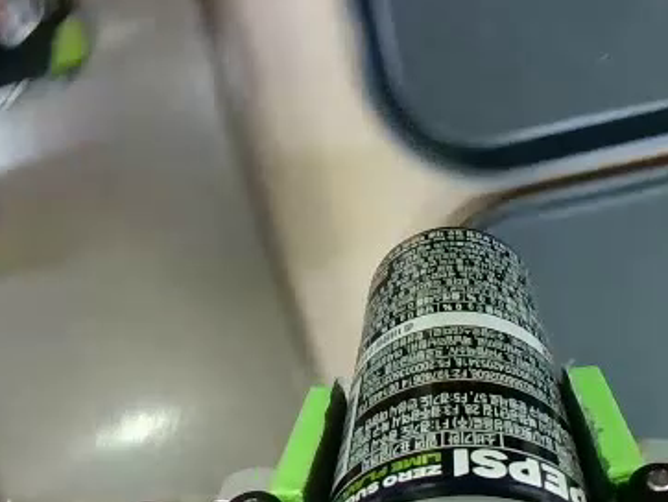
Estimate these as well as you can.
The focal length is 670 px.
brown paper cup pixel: brown paper cup not found
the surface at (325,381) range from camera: 34.9cm
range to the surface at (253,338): 34.1cm
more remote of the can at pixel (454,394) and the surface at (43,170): the surface at (43,170)
